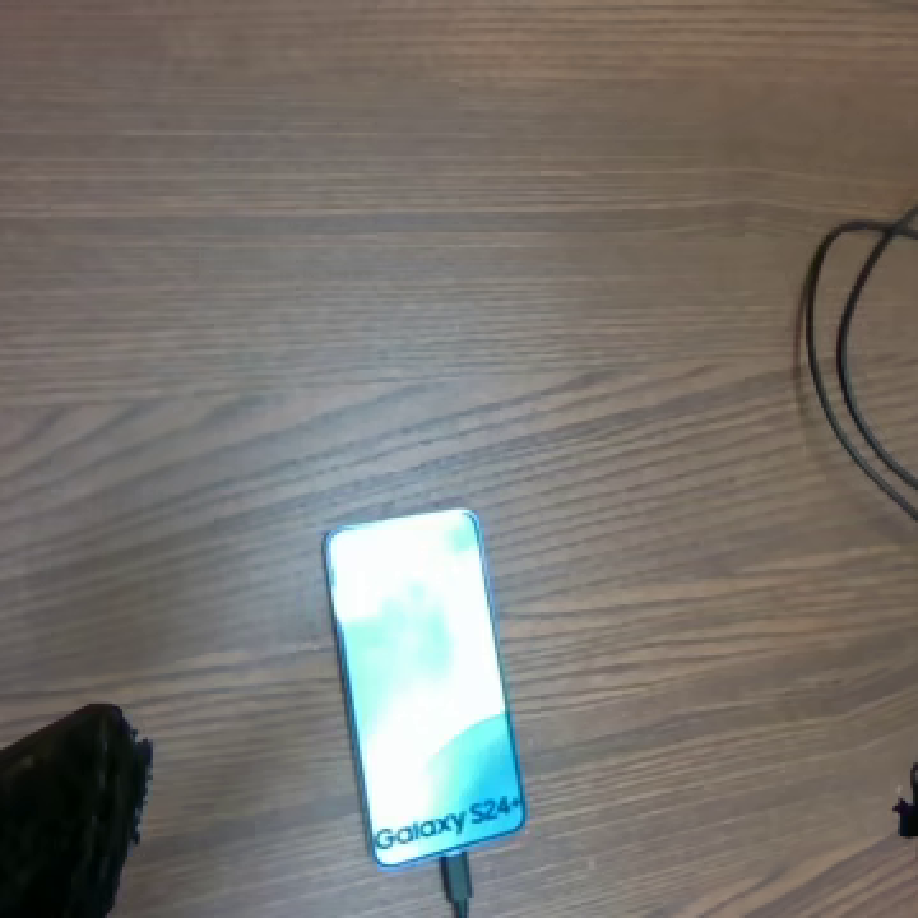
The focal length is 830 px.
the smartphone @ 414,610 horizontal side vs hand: Left.
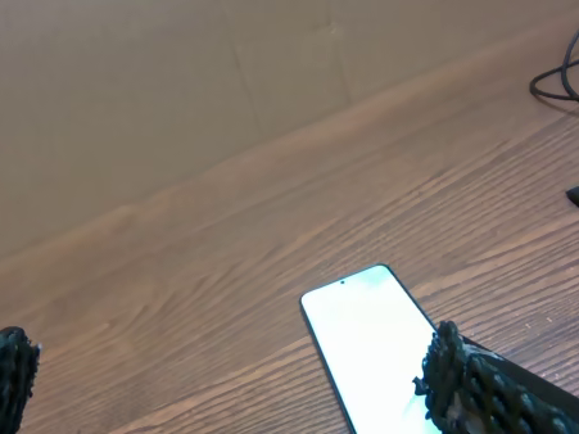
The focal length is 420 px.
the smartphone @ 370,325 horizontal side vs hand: Right.
